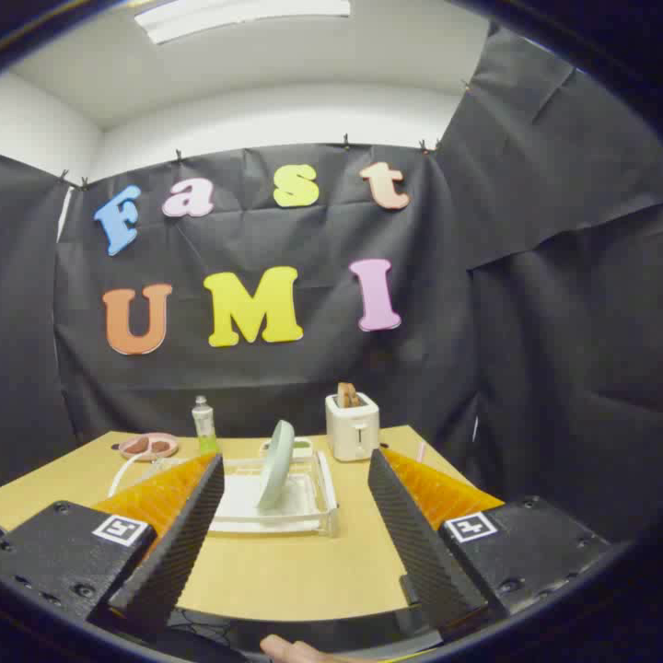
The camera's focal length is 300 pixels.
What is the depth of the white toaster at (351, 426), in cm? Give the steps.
Real size ≈ 13.1 cm
Edges: (327, 428), (379, 425)
Size in the image = sqrt((379 - 327)^2 + (428 - 425)^2) = 52 px
Distance from the camera = focal length * real size / size in the image = 300 * 13.1 / 52 = 75.6 cm
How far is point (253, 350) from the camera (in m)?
1.06
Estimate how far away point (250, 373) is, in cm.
105.2
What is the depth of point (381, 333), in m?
1.08
